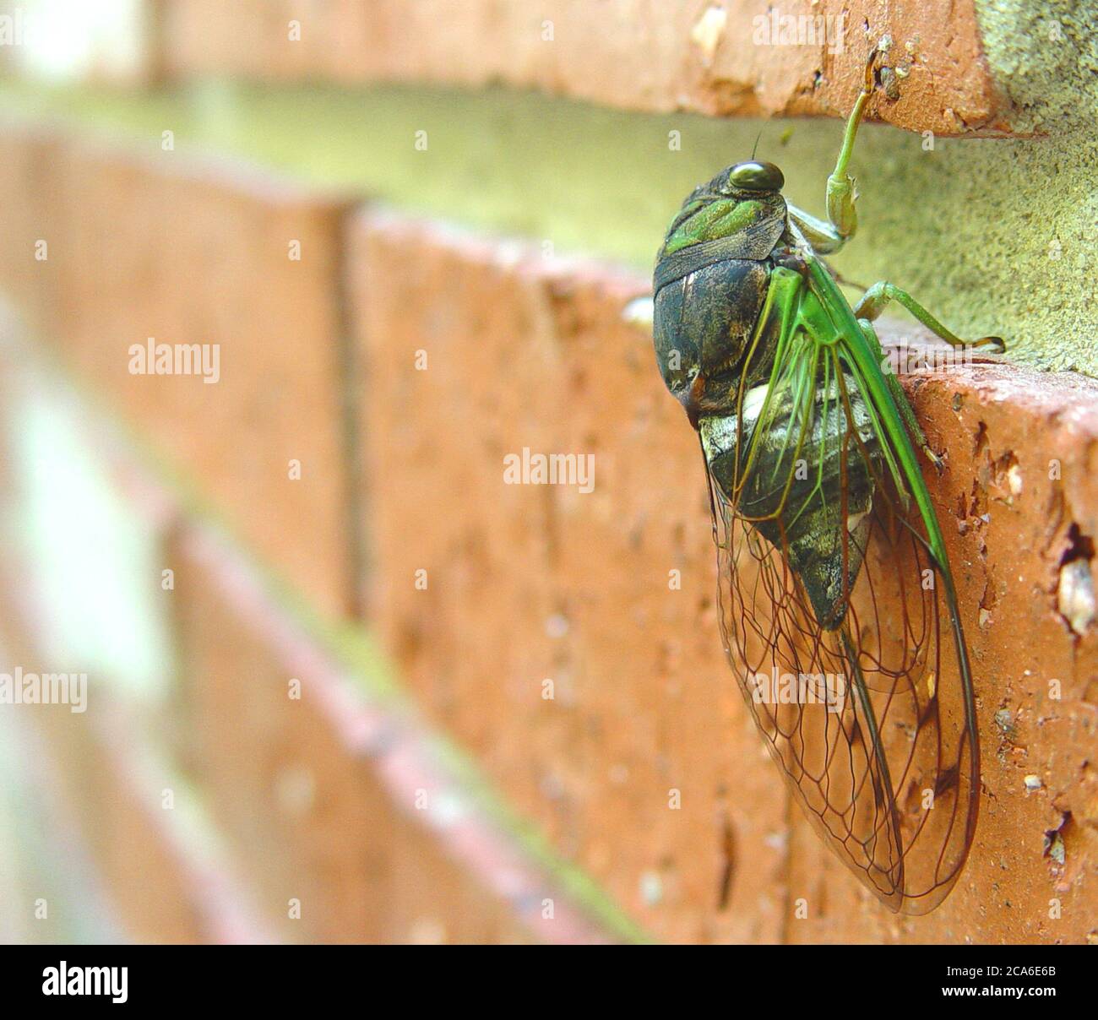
distance from camera to the cicada?
[A] 0.258 m
[B] 0.130 m
[C] 0.184 m
Answer:
[B] 0.130 m
Which one is closer to the lens, the spot at pixel (698, 89) or the spot at pixel (1007, 669), in this image?
[A] the spot at pixel (1007, 669)
[B] the spot at pixel (698, 89)
Answer:
[A] the spot at pixel (1007, 669)
What's the spatial distance between the spot at pixel (698, 328) and the cicada near (824, 523)?
Answer:
0.016 m
What's the range from the camera to the spot at pixel (689, 796)?
[A] 0.251 m
[B] 0.395 m
[C] 0.160 m
Answer:
[C] 0.160 m
What depth does the camera see the spot at pixel (698, 328) at?
[A] 0.135 m
[B] 0.274 m
[C] 0.555 m
Answer:
[A] 0.135 m
